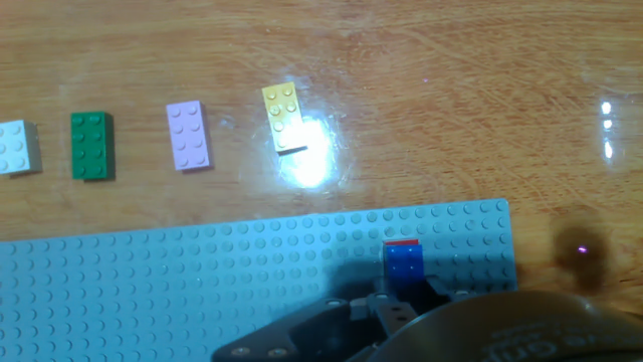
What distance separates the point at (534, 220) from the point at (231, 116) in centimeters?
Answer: 16.1
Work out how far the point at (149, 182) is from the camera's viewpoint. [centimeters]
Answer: 22.6
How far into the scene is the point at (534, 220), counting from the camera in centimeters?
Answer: 22.8
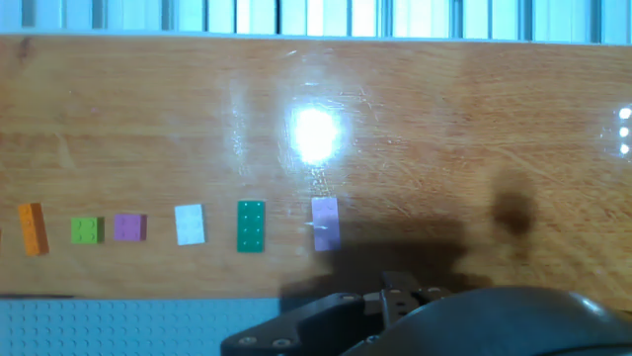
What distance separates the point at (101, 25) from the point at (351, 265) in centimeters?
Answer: 22.1
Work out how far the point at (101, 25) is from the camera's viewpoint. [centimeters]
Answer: 28.6
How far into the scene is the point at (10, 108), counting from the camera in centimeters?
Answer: 28.3
